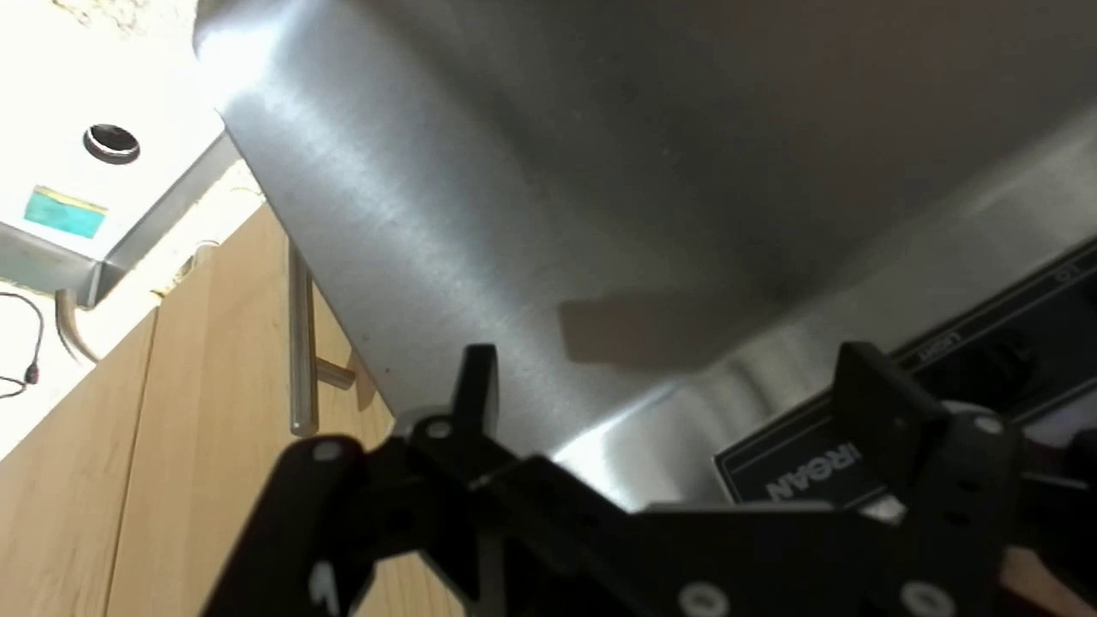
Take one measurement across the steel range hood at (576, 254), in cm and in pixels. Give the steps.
Actual size ≈ 19.6 cm
Endpoints: (302, 254), (1063, 254)
Apparent size = 1063 − 302 = 761 px
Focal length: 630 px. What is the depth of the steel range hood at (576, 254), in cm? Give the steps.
Distance from the camera = focal length × actual size / apparent size = 630 × 19.6 / 761 = 16.2 cm
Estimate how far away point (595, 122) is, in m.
0.156
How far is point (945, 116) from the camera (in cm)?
15.9
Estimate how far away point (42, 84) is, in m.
1.006
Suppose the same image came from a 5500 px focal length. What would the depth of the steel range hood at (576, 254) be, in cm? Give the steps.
Distance from the camera = focal length × actual size / apparent size = 5500 × 19.6 / 761 = 141.7 cm
